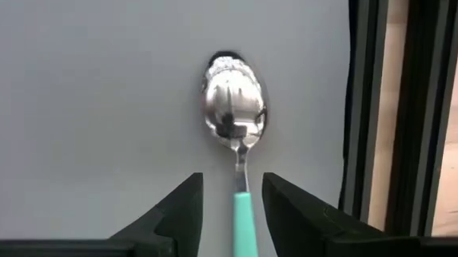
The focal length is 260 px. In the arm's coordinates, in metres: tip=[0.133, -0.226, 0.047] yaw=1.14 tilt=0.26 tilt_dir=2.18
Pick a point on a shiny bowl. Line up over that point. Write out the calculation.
Shiny bowl: at (235, 97)
Going straight down, the gripper lands at: (218, 157)
Error right in the picture ~ 0.009 m
Error up in the picture ~ 0.037 m
Picture right, in the arm's axes = (cos(yaw), sin(yaw)) = (cos(1.14), sin(1.14)) = (0.418, 0.909)
Picture up, in the arm's axes = (-sin(yaw), cos(yaw)) = (-0.909, 0.418)
Move = error right * picture right + error up * picture up = 0.009 * (0.418, 0.909) + 0.037 * (-0.909, 0.418) = (-0.030, 0.024) m
Target = tip + move = (0.133, -0.226) + (-0.030, 0.024) = (0.103, -0.202) m
Length of the move = sqrt((-0.030)**2 + 0.024**2) = 0.038 m
Lined up before the move (within 0.02 m)? 0.038 >= 0.02, so no
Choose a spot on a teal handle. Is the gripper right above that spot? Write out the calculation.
Teal handle: at (244, 235)
Going straight down, the gripper lands at: (218, 157)
Error right in the picture ~ 0.016 m
Error up in the picture ~ -0.051 m
Picture right, in the arm's axes = (cos(yaw), sin(yaw)) = (cos(1.14), sin(1.14)) = (0.418, 0.909)
Picture up, in the arm's axes = (-sin(yaw), cos(yaw)) = (-0.909, 0.418)
Move = error right * picture right + error up * picture up = 0.016 * (0.418, 0.909) + (-0.051) * (-0.909, 0.418) = (0.053, -0.007) m
Target = tip + move = (0.133, -0.226) + (0.053, -0.007) = (0.186, -0.233) m
Length of the move = sqrt(0.053**2 + (-0.007)**2) = 0.053 m
Lined up (within 0.02 m)? 0.053 >= 0.02, so no
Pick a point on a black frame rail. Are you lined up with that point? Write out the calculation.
Black frame rail: at (368, 112)
Going straight down, the gripper lands at: (218, 157)
Error right in the picture ~ 0.102 m
Error up in the picture ~ 0.028 m
Picture right, in the arm's axes = (cos(yaw), sin(yaw)) = (cos(1.14), sin(1.14)) = (0.418, 0.909)
Picture up, in the arm's axes = (-sin(yaw), cos(yaw)) = (-0.909, 0.418)
Move = error right * picture right + error up * picture up = 0.102 * (0.418, 0.909) + 0.028 * (-0.909, 0.418) = (0.017, 0.104) m
Target = tip + move = (0.133, -0.226) + (0.017, 0.104) = (0.150, -0.122) m
Length of the move = sqrt(0.017**2 + 0.104**2) = 0.105 m
Lined up (within 0.02 m)? 0.105 >= 0.02, so no
